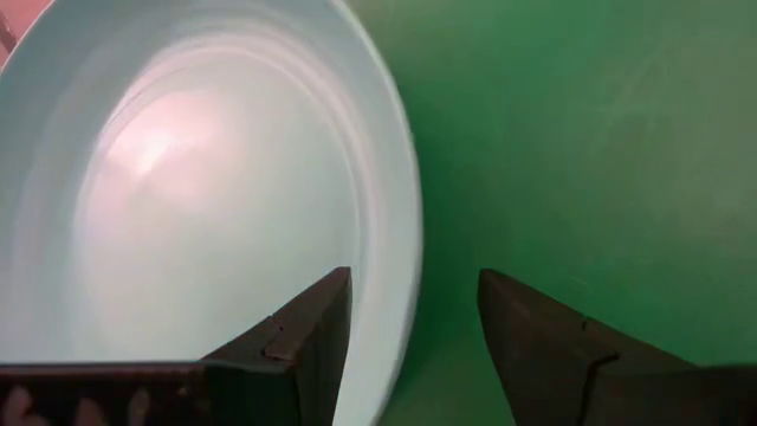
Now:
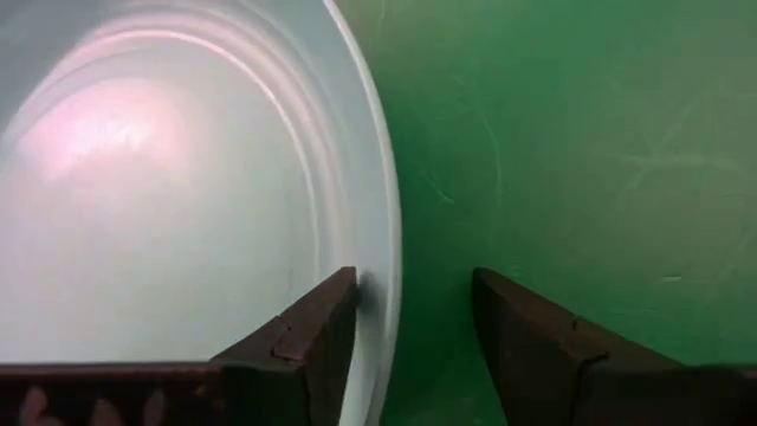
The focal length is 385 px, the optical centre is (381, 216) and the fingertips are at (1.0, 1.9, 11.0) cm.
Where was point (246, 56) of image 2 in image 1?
[287, 63]
